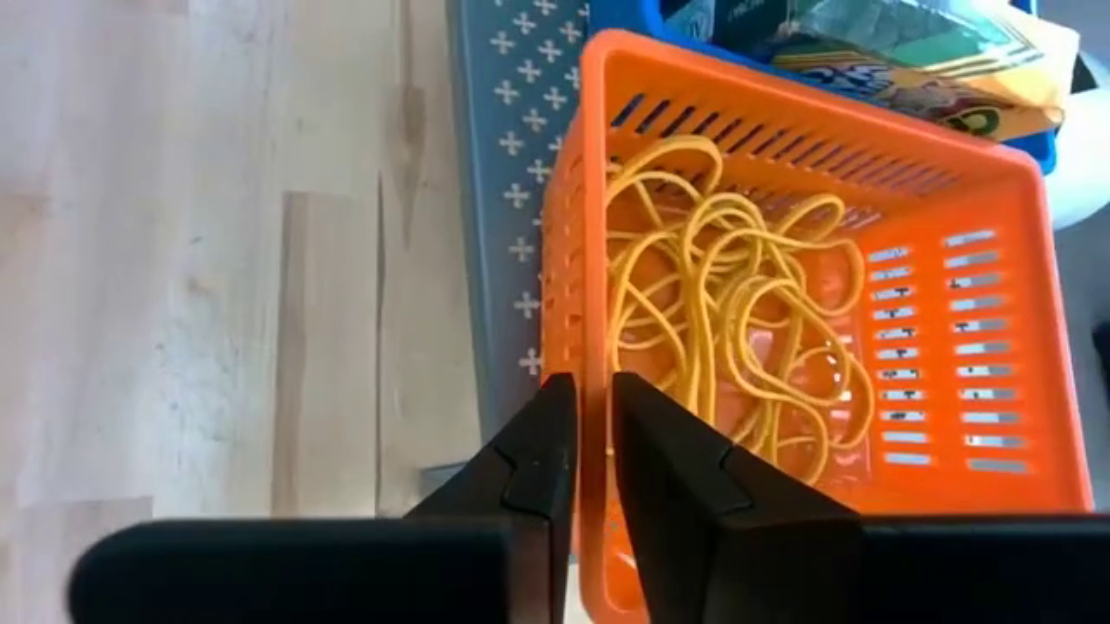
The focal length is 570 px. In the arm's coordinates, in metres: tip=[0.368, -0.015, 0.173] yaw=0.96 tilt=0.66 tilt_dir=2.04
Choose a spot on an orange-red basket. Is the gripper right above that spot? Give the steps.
Orange-red basket: pixel (973, 449)
Where the gripper would land: (444, 422)
Gap right in the picture ≈ 0.136 m
Gap up in the picture ≈ -0.011 m
Picture right, in the arm's axes = (cos(yaw), sin(yaw)) = (cos(0.96), sin(0.96)) = (0.574, 0.819)
Picture up, in the arm's axes = (-sin(yaw), cos(yaw)) = (-0.819, 0.574)
Move = gap right * picture right + gap up * picture up = 0.136 * (0.574, 0.819) + (-0.011) * (-0.819, 0.574) = (0.087, 0.105) m
New position = tip + move = (0.368, -0.015) + (0.087, 0.105) = (0.455, 0.090) m
Distance to move = sqrt(0.087^2 + 0.105^2) = 0.136 m
Lined up (within 0.02 m)? 0.136 >= 0.02, so no
